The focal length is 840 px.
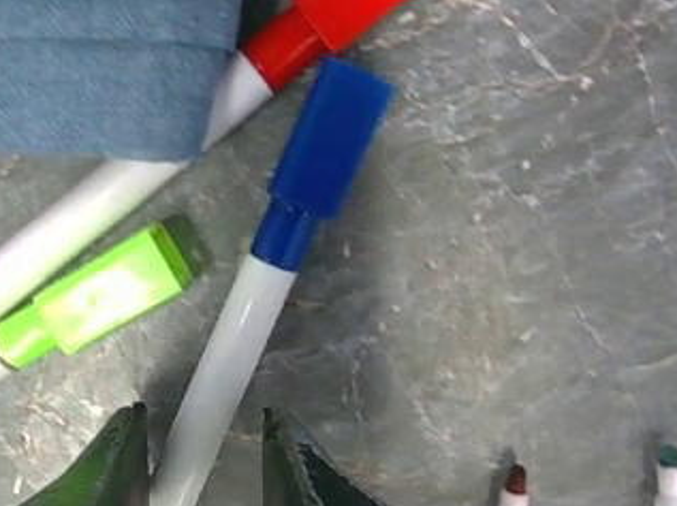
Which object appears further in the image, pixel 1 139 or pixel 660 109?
pixel 660 109

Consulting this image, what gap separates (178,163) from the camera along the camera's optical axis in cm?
12.3

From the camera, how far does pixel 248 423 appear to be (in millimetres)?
149

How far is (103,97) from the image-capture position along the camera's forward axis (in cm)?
11.8

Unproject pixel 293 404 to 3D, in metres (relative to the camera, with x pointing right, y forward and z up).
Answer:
(-0.008, 0.149, -0.027)

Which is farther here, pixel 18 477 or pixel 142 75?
pixel 18 477

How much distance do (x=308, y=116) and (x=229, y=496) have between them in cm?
7.0

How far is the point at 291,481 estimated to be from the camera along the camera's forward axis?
0.11 m

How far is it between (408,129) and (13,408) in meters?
0.09

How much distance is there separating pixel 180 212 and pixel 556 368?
7.0 cm

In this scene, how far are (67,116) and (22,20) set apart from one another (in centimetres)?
1.4

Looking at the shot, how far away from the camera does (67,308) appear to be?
0.439ft

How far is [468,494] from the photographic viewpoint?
0.15 meters

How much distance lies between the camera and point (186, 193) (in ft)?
0.47

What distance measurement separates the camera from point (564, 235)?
146 mm

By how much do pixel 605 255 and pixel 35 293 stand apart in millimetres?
98

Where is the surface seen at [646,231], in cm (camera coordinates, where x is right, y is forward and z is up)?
(5.0, 14.6, 0.3)

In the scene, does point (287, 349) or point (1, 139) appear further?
point (287, 349)

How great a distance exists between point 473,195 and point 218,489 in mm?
69

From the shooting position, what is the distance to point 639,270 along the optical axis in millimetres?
147

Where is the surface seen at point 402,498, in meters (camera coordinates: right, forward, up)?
(0.012, 0.151, -0.045)
